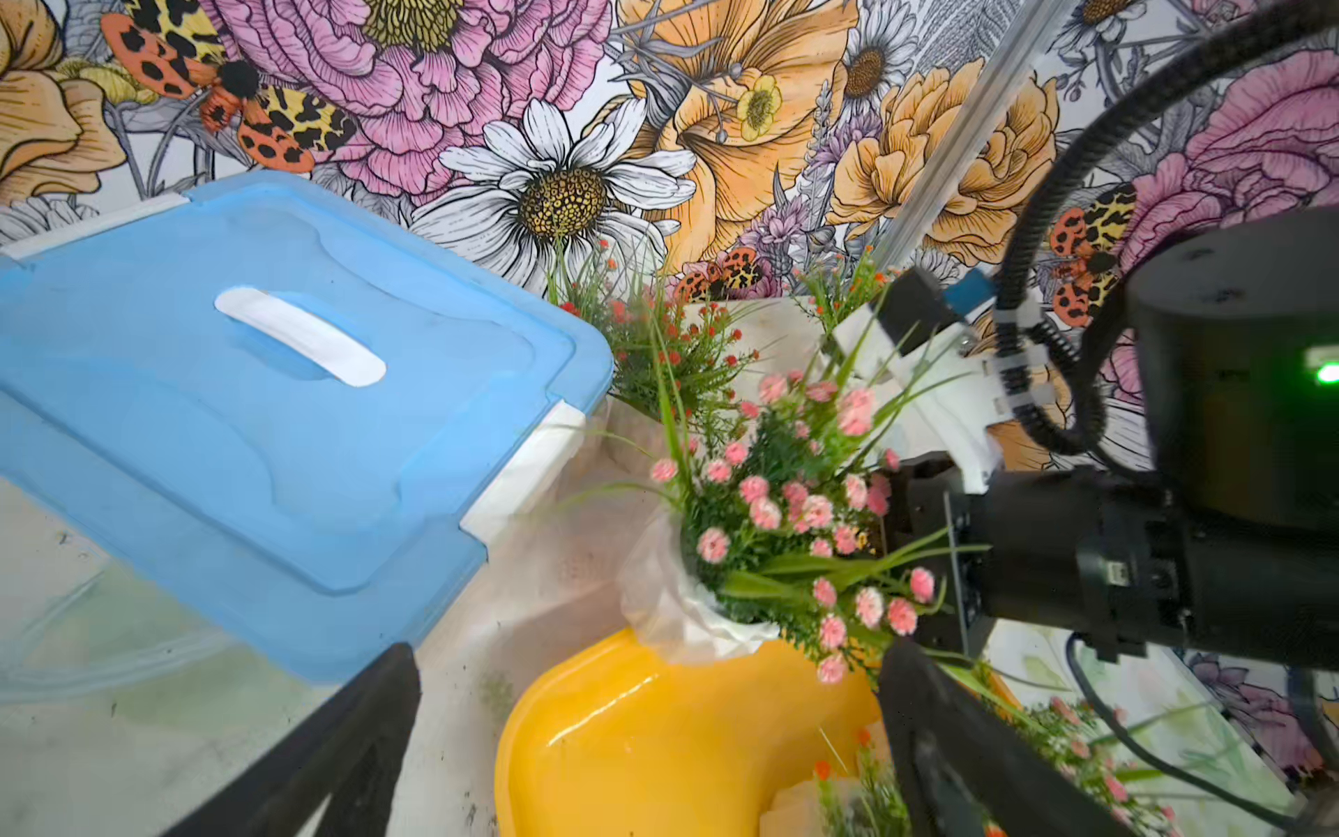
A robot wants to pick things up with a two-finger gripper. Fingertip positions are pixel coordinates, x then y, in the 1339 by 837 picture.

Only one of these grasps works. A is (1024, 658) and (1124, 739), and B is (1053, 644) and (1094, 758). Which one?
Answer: B

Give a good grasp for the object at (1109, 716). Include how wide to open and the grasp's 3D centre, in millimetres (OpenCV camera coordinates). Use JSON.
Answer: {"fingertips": [[1076, 695], [1087, 747]], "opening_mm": 30, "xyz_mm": [273, 189, 300]}

